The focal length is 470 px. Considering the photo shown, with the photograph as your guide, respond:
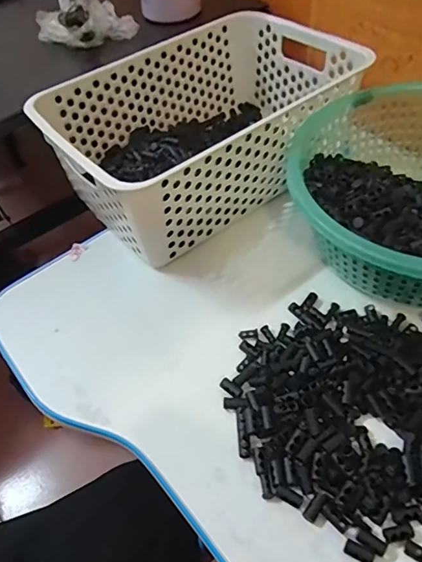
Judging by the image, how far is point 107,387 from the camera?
37.6 cm

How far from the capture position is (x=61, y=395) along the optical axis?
37.4cm

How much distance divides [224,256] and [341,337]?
0.458 ft

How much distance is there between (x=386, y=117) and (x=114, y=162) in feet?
0.946

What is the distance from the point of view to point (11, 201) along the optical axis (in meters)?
1.560

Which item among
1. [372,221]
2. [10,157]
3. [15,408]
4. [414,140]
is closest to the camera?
[372,221]

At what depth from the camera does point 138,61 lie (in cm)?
52.5

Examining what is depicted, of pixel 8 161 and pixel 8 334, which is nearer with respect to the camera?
pixel 8 334

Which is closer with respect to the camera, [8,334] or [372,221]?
[372,221]

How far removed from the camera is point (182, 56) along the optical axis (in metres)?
0.559

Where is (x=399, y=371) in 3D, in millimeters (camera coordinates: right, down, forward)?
(140, 67, 351)

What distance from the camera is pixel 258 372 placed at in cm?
37.1

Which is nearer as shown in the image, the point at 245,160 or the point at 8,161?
the point at 245,160

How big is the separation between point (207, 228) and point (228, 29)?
0.288m

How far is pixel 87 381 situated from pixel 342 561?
22.4 cm

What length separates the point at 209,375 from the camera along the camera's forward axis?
1.215 feet

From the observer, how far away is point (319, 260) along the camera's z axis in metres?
0.453

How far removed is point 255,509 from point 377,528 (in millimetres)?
78

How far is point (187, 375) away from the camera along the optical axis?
0.372 meters

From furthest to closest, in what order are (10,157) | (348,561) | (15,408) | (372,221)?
(10,157) > (15,408) > (372,221) > (348,561)

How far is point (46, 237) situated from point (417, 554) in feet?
2.047

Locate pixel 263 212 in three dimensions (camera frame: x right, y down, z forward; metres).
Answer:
(0.055, -0.072, 0.496)

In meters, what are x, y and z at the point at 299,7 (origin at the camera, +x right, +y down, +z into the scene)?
(0.109, -0.338, 0.586)
